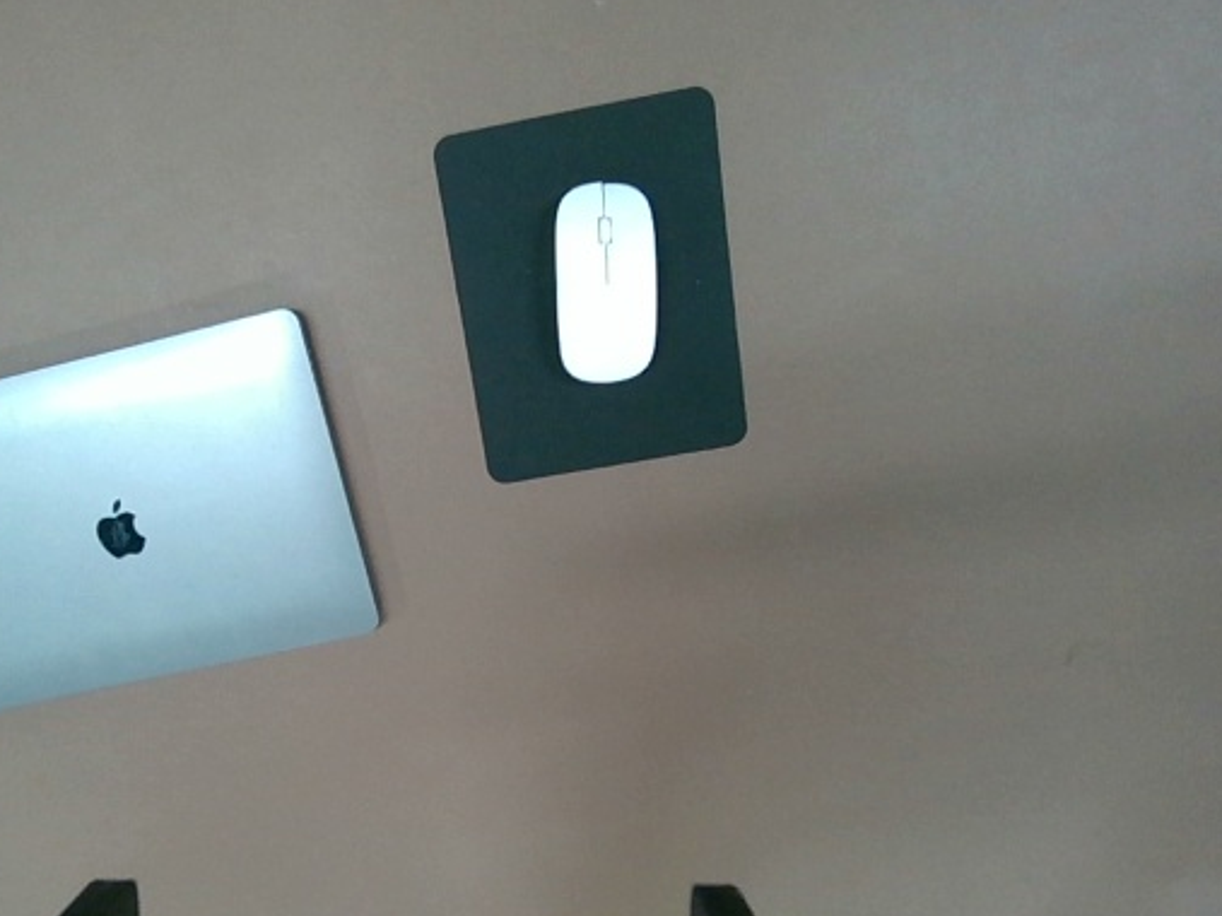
Does the left side of the frame lie nearer to the silver laptop than the right side does?
Yes.
On a slide of this picture viewed from its printed side, which way from the mouse is the silver laptop, left or right?
Left.
